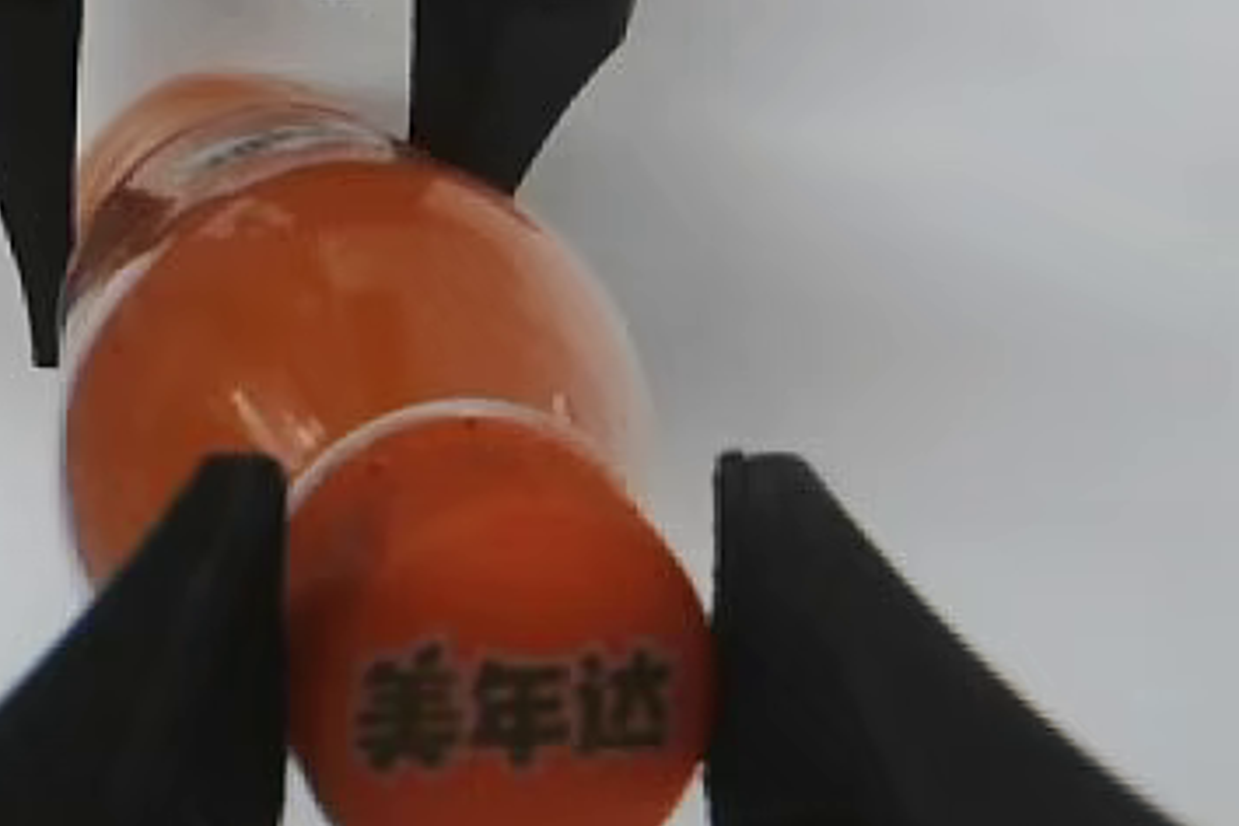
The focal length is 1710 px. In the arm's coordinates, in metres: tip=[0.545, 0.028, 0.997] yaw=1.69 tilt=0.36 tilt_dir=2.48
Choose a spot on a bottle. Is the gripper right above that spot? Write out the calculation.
Bottle: pixel (313, 316)
Going straight down, the gripper lands at: (506, 593)
Error right in the picture ≈ -0.008 m
Error up in the picture ≈ 0.012 m
Picture right, in the arm's axes = (cos(yaw), sin(yaw)) = (cos(1.69), sin(1.69)) = (-0.119, 0.993)
Picture up, in the arm's axes = (-sin(yaw), cos(yaw)) = (-0.993, -0.119)
Move = error right * picture right + error up * picture up = -0.008 * (-0.119, 0.993) + 0.012 * (-0.993, -0.119) = (-0.011, -0.009) m
Goal = tip + move = (0.545, 0.028) + (-0.011, -0.009) = (0.534, 0.019) m
Distance to move = sqrt((-0.011)^2 + (-0.009)^2) = 0.014 m
Lined up (within 0.02 m)? 0.014 < 0.02, so yes
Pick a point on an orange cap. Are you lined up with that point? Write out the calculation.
Orange cap: pixel (498, 698)
Going straight down, the gripper lands at: (506, 593)
Error right in the picture ≈ -0.004 m
Error up in the picture ≈ -0.002 m
Picture right, in the arm's axes = (cos(yaw), sin(yaw)) = (cos(1.69), sin(1.69)) = (-0.119, 0.993)
Picture up, in the arm's axes = (-sin(yaw), cos(yaw)) = (-0.993, -0.119)
Move = error right * picture right + error up * picture up = -0.004 * (-0.119, 0.993) + (-0.002) * (-0.993, -0.119) = (0.002, -0.004) m
Goal = tip + move = (0.545, 0.028) + (0.002, -0.004) = (0.547, 0.024) m
Distance to move = sqrt(0.002^2 + (-0.004)^2) = 0.004 m
Lined up (within 0.02 m)? 0.004 < 0.02, so yes
